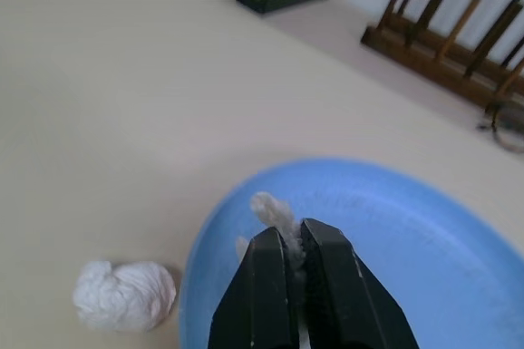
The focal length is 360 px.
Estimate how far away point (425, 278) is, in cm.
20.2
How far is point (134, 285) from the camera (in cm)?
14.4
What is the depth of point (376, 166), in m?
0.225
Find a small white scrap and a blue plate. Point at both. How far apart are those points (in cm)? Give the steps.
Small white scrap: at (127, 296), depth ~ 14.5 cm
Blue plate: at (471, 299), depth ~ 19.8 cm
Offset in the image plane ~ 17.3 cm
Depth offset = 19.8 - 14.5 = 5.3 cm
Straight-line distance = sqrt(offset in the image plane**2 + depth offset**2) = sqrt(17.3**2 + 5.3**2) = 18.1 cm
